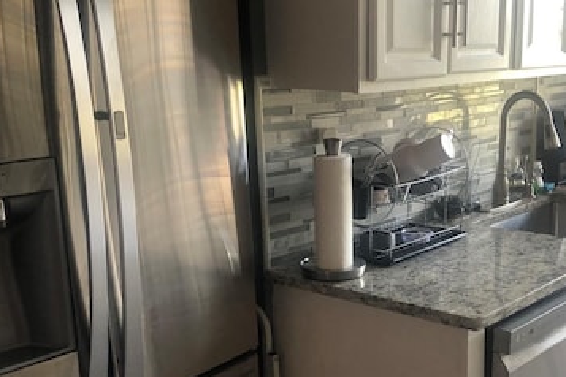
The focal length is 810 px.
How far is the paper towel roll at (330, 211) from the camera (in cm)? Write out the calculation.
Opposite edges: (333, 154), (333, 270)
Physical size ≈ 29.0 cm
Size in pixels = 270 - 154 = 116 px
Distance = focal length · physical size / size in pixels = 810 · 29.0 / 116 = 202.5 cm
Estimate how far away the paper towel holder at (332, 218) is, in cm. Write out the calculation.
Opposite edges: (325, 138), (343, 281)
Physical size ≈ 36.7 cm
Size in pixels = √((343 - 325)² + (281 - 138)²) = 144 px
Distance = focal length · physical size / size in pixels = 810 · 36.7 / 144 = 206.4 cm
